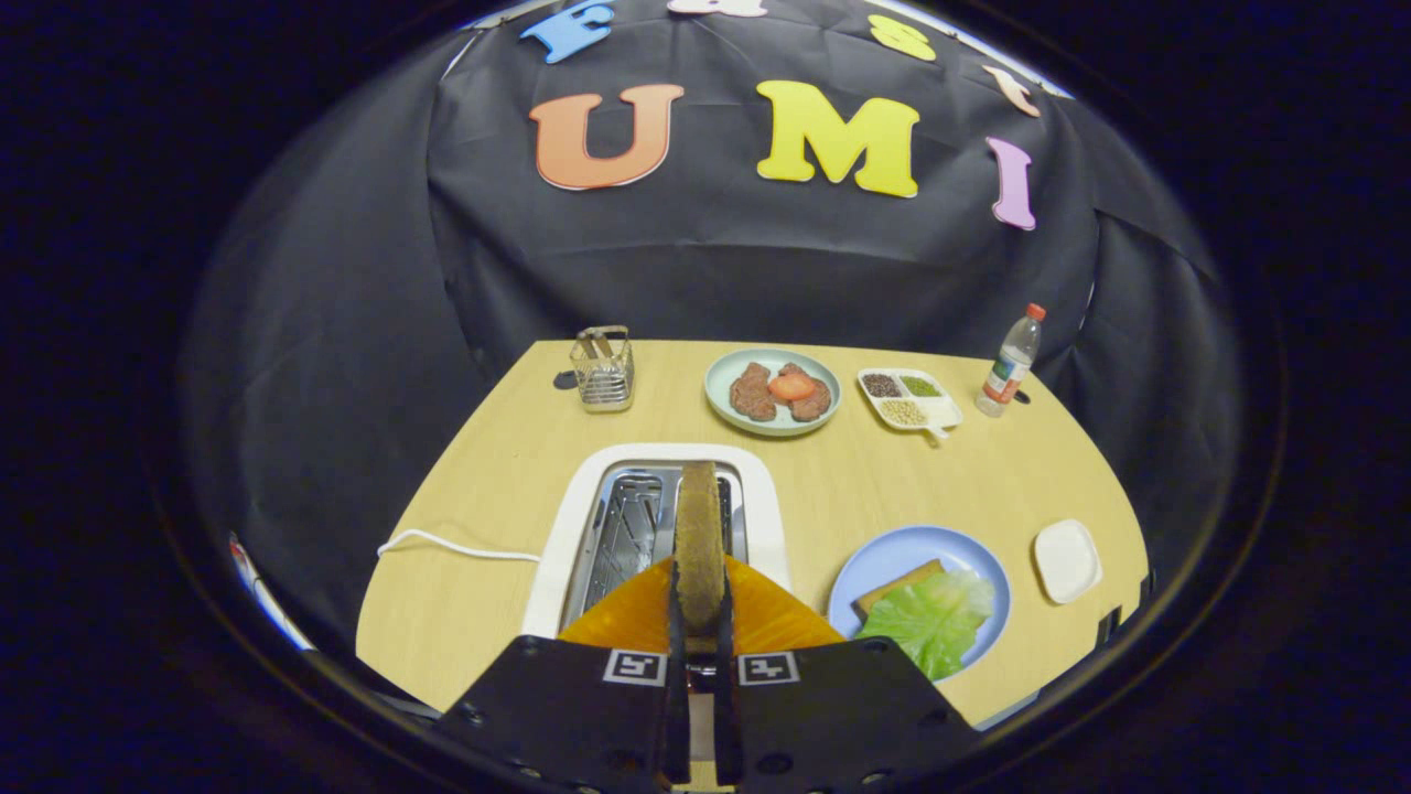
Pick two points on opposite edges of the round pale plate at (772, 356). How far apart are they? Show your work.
Physical size ~ 20.5 cm
Opposite edges: (706, 392), (841, 392)
Size in the image = 841 - 706 = 135 px
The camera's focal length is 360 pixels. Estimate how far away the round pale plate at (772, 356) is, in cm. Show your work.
Distance = focal length * physical size / size in the image = 360 * 20.5 / 135 = 54.7 cm
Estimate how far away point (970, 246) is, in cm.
60.0
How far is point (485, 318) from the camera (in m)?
0.664
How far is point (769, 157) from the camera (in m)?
0.527
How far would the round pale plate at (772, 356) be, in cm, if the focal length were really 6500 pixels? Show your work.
Distance = focal length * physical size / size in the image = 6500 * 20.5 / 135 = 987.0 cm
